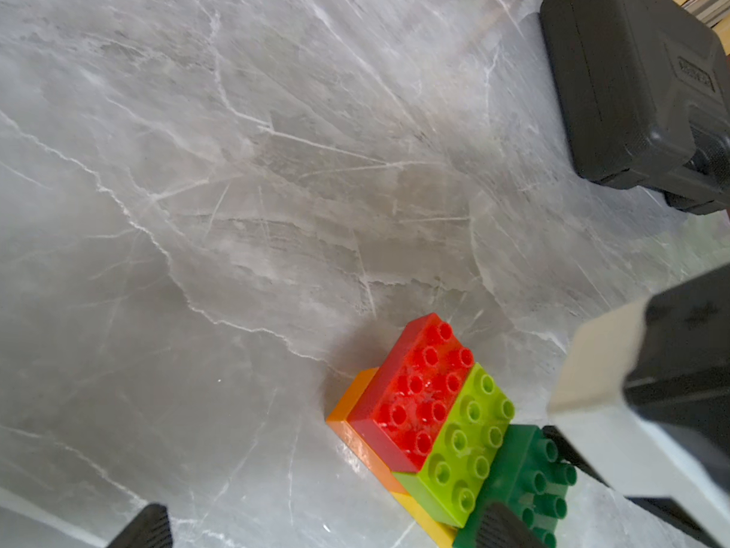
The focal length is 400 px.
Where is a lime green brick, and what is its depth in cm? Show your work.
Position in the image: (443, 487)
Edges: (423, 507), (505, 395)
Size in pixels = √((505 − 423)² + (507 − 395)²) = 139 px
Physical size ≈ 6.4 cm
Distance = focal length × physical size / size in pixels = 400 × 6.4 / 139 = 18.4 cm
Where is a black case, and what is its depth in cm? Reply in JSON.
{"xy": [659, 130], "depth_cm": 31.0}
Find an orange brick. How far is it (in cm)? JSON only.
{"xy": [335, 420], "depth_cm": 19.0}
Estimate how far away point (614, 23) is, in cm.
33.6
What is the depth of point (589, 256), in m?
0.34
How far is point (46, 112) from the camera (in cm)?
17.4
